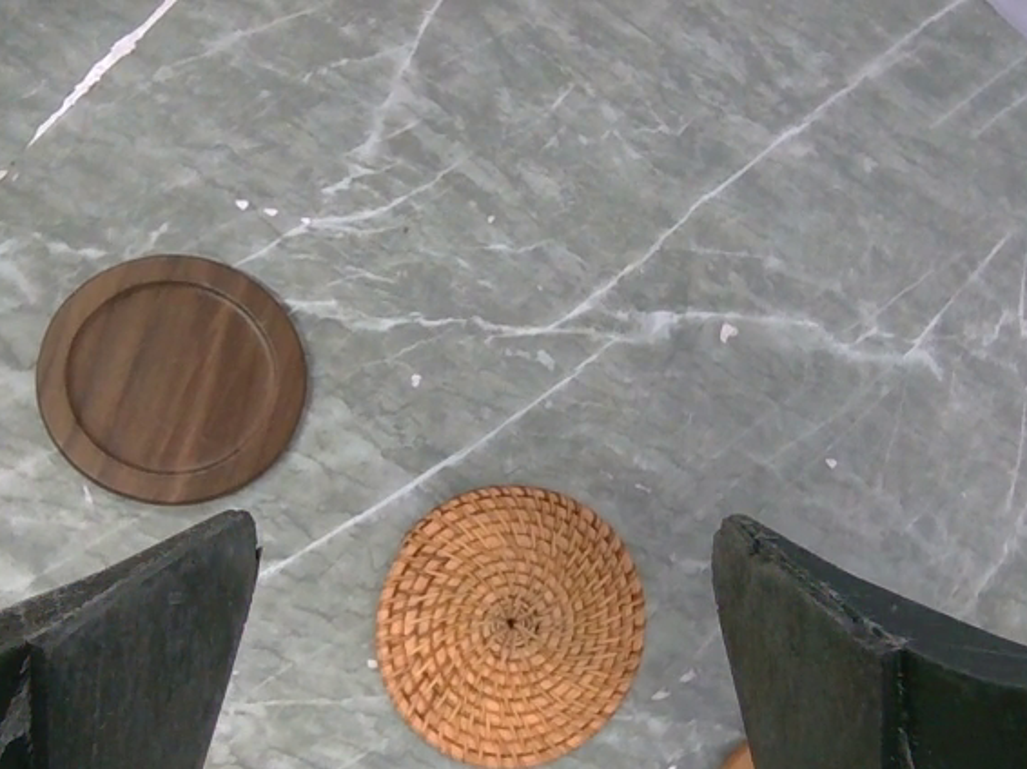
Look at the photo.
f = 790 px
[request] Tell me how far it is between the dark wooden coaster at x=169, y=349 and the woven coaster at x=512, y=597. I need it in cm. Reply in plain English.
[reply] Straight-line distance, the dark wooden coaster at x=169, y=349 to the woven coaster at x=512, y=597: 15.6 cm.
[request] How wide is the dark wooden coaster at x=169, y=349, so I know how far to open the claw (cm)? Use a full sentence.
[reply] The real-world width of the dark wooden coaster at x=169, y=349 is close to 9.0 cm.
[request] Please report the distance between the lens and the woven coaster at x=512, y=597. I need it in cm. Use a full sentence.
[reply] In this image, the depth of the woven coaster at x=512, y=597 is roughly 30.4 cm.
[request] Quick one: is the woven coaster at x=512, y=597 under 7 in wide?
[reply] yes
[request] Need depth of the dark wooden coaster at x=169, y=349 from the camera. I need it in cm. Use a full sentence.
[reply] The camera is separated from the dark wooden coaster at x=169, y=349 by 28.0 cm.
